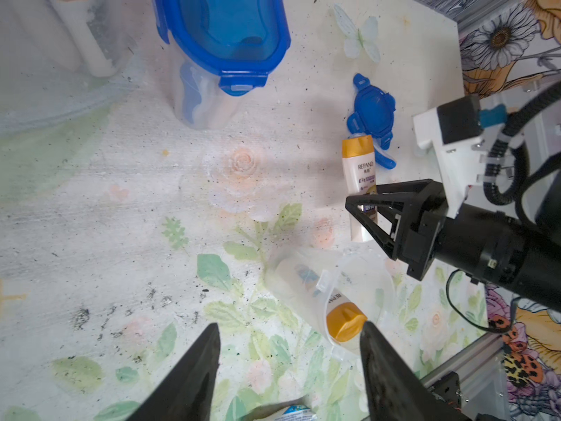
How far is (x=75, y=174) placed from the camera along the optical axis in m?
0.23

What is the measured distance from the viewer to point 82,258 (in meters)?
0.23

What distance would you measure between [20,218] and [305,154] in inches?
11.96

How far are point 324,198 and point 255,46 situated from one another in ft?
0.76

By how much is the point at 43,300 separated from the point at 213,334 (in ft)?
0.74

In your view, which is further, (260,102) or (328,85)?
(328,85)

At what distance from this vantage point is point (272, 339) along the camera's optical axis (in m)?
0.31

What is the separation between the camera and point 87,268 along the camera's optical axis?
0.774ft

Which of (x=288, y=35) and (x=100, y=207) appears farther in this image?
(x=100, y=207)

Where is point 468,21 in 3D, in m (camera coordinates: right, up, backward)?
(0.470, 0.442, -0.550)

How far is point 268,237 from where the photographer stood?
315mm

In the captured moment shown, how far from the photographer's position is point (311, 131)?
13.83 inches

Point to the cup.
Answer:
(302,270)

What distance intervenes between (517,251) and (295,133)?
26.8 cm

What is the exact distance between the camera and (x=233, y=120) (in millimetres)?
301

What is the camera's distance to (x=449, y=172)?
196 millimetres

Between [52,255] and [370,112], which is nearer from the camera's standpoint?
[52,255]

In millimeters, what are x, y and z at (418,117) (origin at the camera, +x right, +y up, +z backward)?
(124, 78, -203)

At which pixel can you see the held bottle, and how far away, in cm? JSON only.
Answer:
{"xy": [360, 171], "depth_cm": 26.5}
